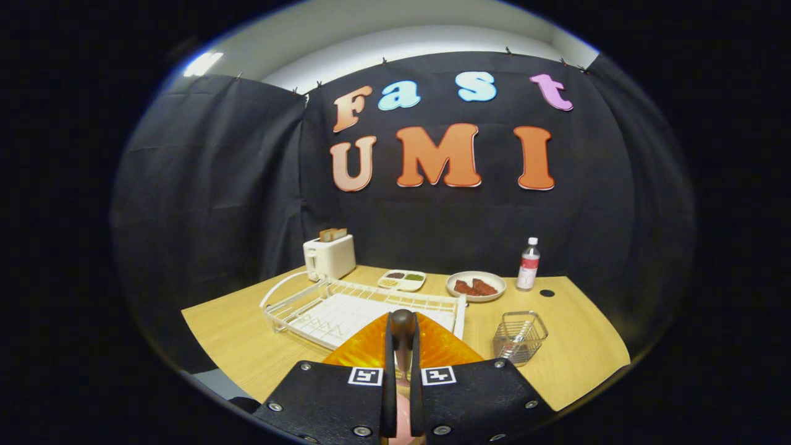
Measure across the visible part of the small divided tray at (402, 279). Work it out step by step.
Physical size ~ 15.4 cm
Edge pixels: (380, 278), (424, 283)
Apparent size = sqrt((424 - 380)**2 + (283 - 278)**2) = 44 px
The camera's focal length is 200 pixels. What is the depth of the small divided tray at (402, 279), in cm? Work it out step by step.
Depth = focal length * physical size / apparent size = 200 * 15.4 / 44 = 70.0 cm
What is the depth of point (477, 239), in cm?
73.8
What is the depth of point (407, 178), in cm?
80.3
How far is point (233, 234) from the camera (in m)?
0.724
